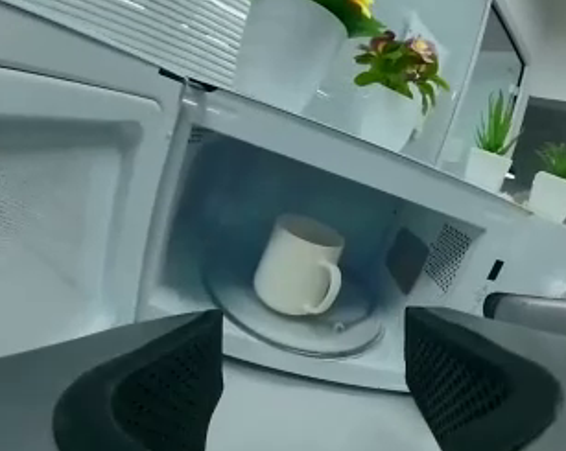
What is the depth separation between the spot at (362, 0) and the spot at (279, 183), the farther of the two in centimeters?
Around 28 cm

How far into the scene is the turntable at (354, 337), counting from the camera in centimeters?
Around 31 cm

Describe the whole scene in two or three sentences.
A white microwave stands with its door open, and a pale mug sits on the round plate inside. Several small plants in white pots are lined up on top of the microwave. Two dark gripper fingers reach in from the bottom of the view.

For this image, determine the depth of the spot at (332, 218). [centimeters]
Around 48 cm

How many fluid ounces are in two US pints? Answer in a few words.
32 fluid ounces

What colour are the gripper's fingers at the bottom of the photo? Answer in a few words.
Black or dark grey

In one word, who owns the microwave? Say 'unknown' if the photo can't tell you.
Unknown

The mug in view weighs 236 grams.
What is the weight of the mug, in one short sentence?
The mug weighs 236 grams.

Determine whether the spot at (306, 19) or the cup at (295, 267) is closer to the camera.
The spot at (306, 19)

